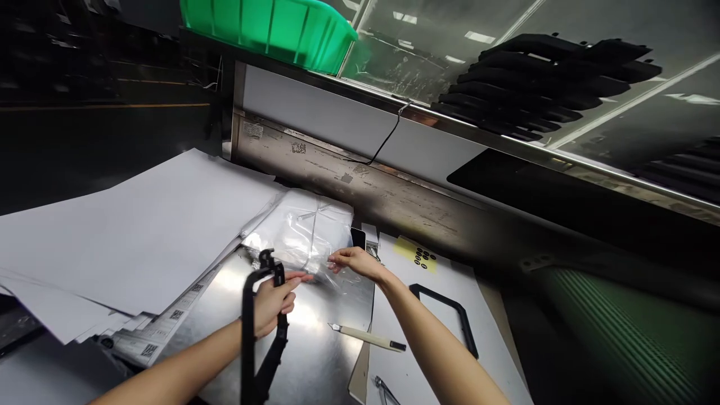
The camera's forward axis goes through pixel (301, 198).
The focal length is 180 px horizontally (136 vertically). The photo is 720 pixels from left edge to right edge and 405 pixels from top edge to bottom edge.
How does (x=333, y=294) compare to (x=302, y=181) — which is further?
(x=302, y=181)

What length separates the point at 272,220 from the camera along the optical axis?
429 millimetres

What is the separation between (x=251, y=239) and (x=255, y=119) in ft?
1.476

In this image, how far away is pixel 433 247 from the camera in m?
0.592

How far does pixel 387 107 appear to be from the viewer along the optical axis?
9.75 inches

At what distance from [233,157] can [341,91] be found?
1.692 feet

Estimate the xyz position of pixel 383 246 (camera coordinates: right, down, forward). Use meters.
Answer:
(0.253, 0.197, 0.548)

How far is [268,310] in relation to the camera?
0.781ft

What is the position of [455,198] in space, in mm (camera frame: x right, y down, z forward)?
(406, -1, 466)

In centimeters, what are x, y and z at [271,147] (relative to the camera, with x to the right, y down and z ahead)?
(-9.5, -21.9, 56.9)

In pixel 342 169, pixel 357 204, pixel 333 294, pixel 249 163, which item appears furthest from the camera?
pixel 249 163

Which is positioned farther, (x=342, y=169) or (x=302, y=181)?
(x=302, y=181)

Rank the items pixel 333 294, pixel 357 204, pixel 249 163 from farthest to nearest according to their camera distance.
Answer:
pixel 249 163 → pixel 357 204 → pixel 333 294

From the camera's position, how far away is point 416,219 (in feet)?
1.801

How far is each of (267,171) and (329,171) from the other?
238 millimetres

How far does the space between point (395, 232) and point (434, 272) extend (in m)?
0.172

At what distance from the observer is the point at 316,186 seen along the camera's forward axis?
0.613 meters

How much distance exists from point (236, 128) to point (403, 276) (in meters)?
0.759

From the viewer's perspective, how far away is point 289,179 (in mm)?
639

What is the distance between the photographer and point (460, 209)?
486mm

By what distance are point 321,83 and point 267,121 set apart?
28.3 centimetres

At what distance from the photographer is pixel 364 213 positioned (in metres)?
0.617
